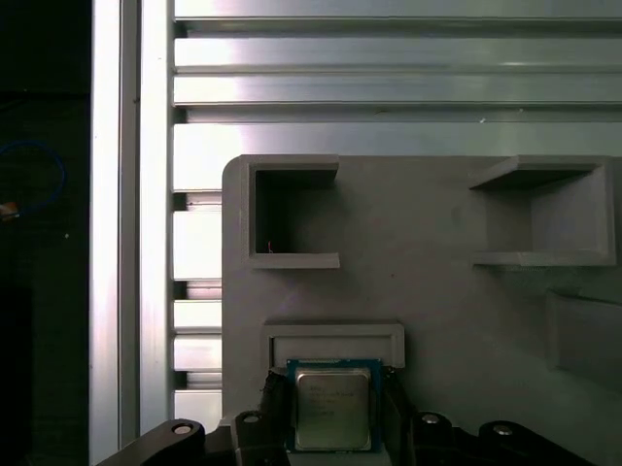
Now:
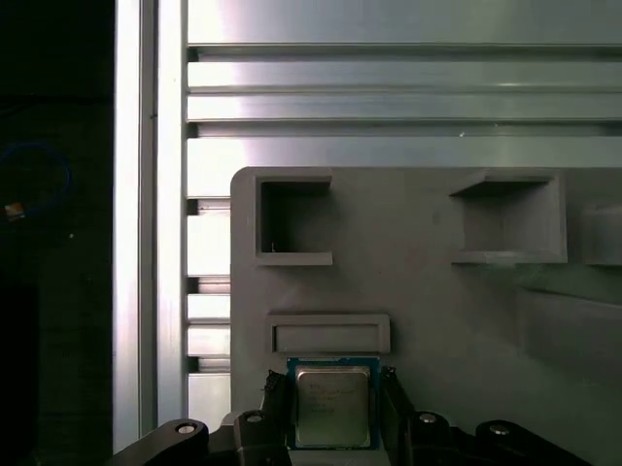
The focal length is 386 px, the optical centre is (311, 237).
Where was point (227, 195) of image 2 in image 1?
[219, 188]
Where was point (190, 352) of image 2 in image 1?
[176, 366]
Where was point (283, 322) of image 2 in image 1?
[282, 333]
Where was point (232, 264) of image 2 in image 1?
[224, 266]
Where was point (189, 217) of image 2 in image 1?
[175, 213]
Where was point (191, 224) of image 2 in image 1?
[178, 221]
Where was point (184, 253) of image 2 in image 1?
[170, 254]
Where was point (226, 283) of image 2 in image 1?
[218, 288]
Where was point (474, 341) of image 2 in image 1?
[499, 353]
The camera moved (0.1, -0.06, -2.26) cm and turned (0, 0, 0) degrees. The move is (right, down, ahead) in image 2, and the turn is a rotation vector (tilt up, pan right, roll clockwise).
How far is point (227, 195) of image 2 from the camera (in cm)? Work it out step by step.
In image 1: (219, 188)
Lens distortion: small
Without the rotation = (219, 188) rotated by (0, 0, 0) degrees = (219, 188)
Disparity in x = 219 − 227 = -8 px, too small to triangulate
Depth by eye ≈ 19.5 cm
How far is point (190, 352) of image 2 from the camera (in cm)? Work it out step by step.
In image 1: (176, 366)
Lens distortion: small
Without the rotation = (176, 366) rotated by (0, 0, 0) degrees = (176, 366)
Disparity in x = 176 − 190 = -14 px
Pixels from centre = 176 − 311 = -135 px
Depth = (focal length × move right − pixels from centre × move ahead) ÷ disparity = (386 × 0.1 − (-135) × (-2.26)) ÷ (-14) = (38.6 − 305.1) ÷ (-14) = -266.5 ÷ (-14) = 19.0 cm
